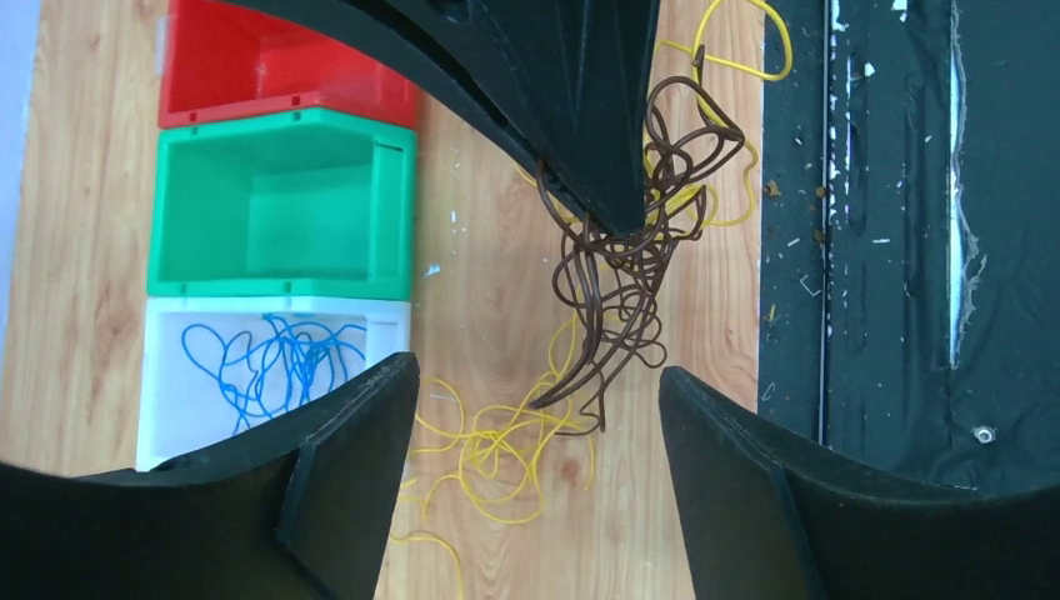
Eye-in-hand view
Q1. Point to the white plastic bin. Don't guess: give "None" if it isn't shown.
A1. (x=275, y=308)

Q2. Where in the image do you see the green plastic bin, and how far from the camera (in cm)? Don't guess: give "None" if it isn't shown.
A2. (x=200, y=213), 41 cm

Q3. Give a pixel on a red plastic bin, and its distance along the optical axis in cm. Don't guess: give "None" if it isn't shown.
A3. (x=250, y=63), 45 cm

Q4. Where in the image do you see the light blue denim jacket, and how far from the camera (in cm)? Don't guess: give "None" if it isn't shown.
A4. None

